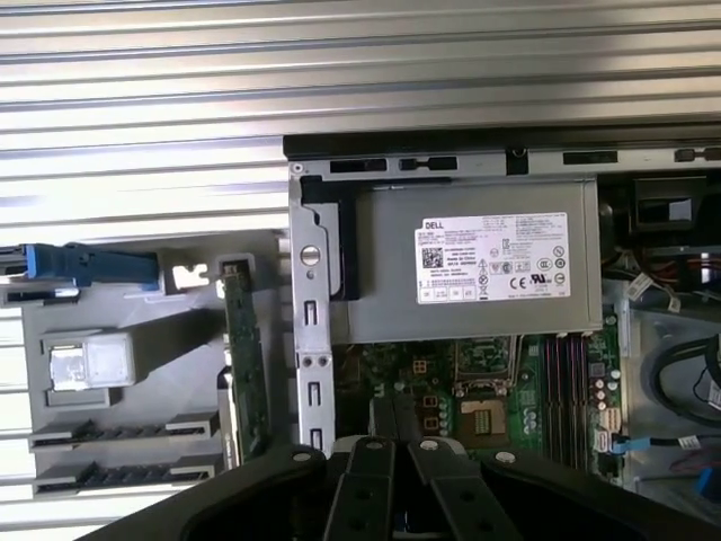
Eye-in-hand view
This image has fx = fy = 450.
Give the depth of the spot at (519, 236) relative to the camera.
22.3 centimeters
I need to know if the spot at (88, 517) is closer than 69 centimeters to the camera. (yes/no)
yes
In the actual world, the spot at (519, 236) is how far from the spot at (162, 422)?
32.2 centimeters
